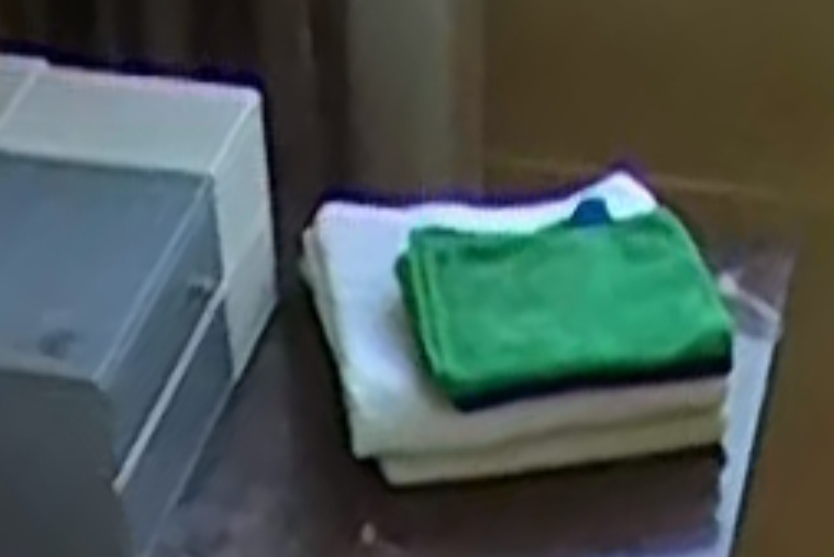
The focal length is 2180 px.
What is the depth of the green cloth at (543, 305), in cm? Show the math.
Endpoints: (410, 322), (715, 278)
Actual size ≈ 13.7 cm
Size in pixels = √((715 - 410)² + (322 - 278)²) = 308 px
Depth = focal length · actual size / size in pixels = 2180 · 13.7 / 308 = 97.0 cm
